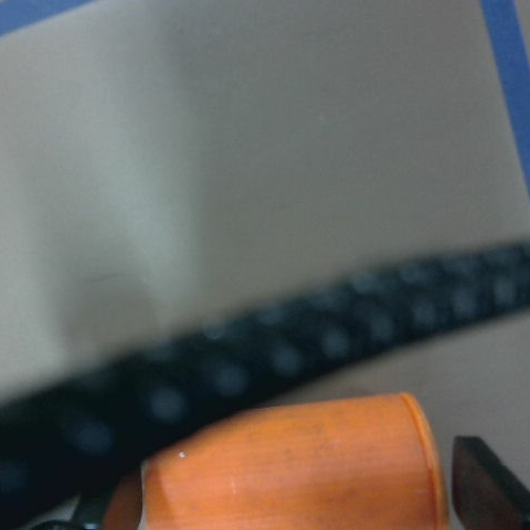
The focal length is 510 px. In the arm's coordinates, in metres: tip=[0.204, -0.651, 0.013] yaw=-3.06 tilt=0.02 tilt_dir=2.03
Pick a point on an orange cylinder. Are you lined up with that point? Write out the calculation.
Orange cylinder: pixel (341, 464)
Going straight down, the gripper lands at: (292, 450)
Error right in the image ≈ 0.012 m
Error up in the image ≈ 0.006 m (measured parallel to the ground, though from here the point appears below the landing spot)
Image right, in the arm's axes = (cos(yaw), sin(yaw)) = (cos(-3.06), sin(-3.06)) = (-0.997, -0.082)
Image up, in the arm's axes = (-sin(yaw), cos(yaw)) = (0.082, -0.997)
Move = error right · image right + error up · image up = 0.012 · (-0.997, -0.082) + 0.006 · (0.082, -0.997) = (-0.011, -0.007) m
Target = tip + move = (0.204, -0.651) + (-0.011, -0.007) = (0.193, -0.658) m
Length of the move = √((-0.011)² + (-0.007)²) = 0.013 m
Lined up (within 0.02 m)? 0.013 < 0.02, so yes
